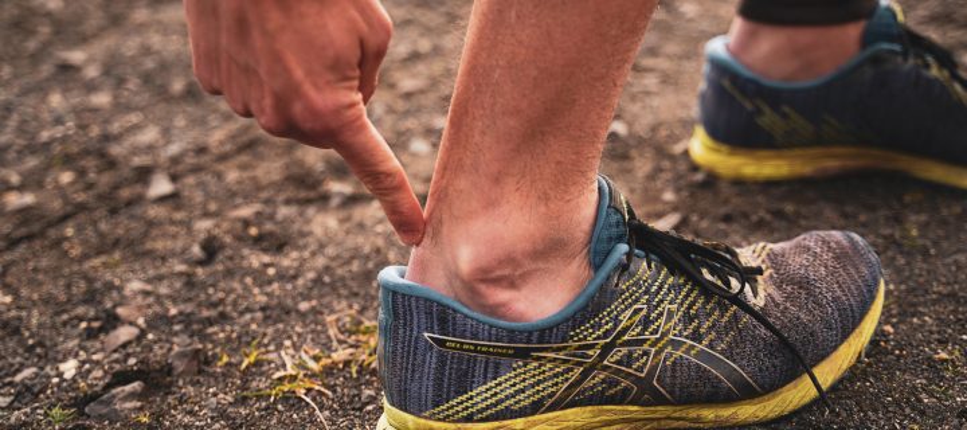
For real, which is bigger: the mesh shoe upper at (626, 332) or the small rock at (116, 402)? Reply in plain English.
Answer: The mesh shoe upper is bigger.
From the camera, how far is the small rock at (116, 402)? [millimeters] No need to be exact. Reply in plain English.
Answer: Looks like 672 millimetres.
How much jaw opening does the mesh shoe upper at (626, 332) require? [millimeters] No need to be exact. Reply in plain English.
Answer: About 116 millimetres.
What's the depth of the mesh shoe upper at (626, 332) in this frame? [millimeters] No need to be exact. Reply in plain English.
Answer: I'd estimate 586 millimetres.
